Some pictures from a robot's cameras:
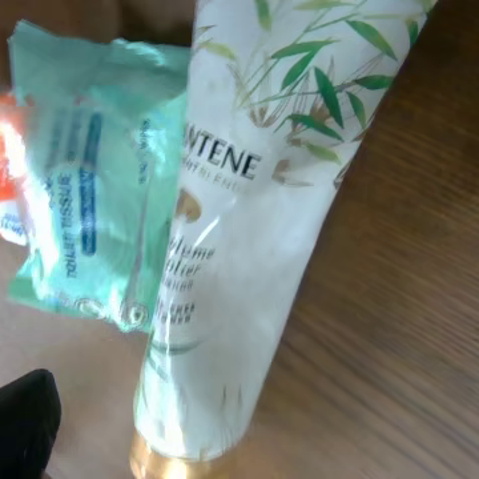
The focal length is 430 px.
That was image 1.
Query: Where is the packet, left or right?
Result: Left
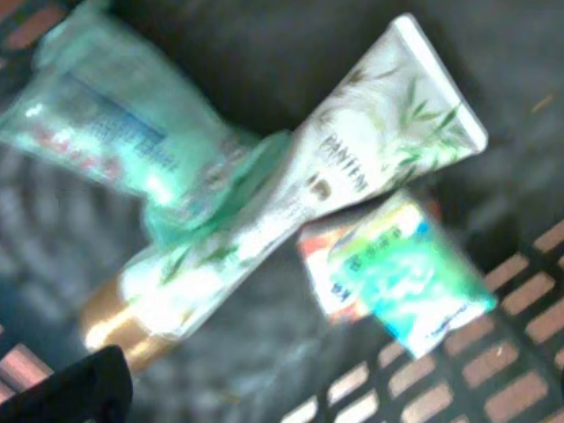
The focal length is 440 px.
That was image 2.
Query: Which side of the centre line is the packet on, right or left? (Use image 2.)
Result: Left
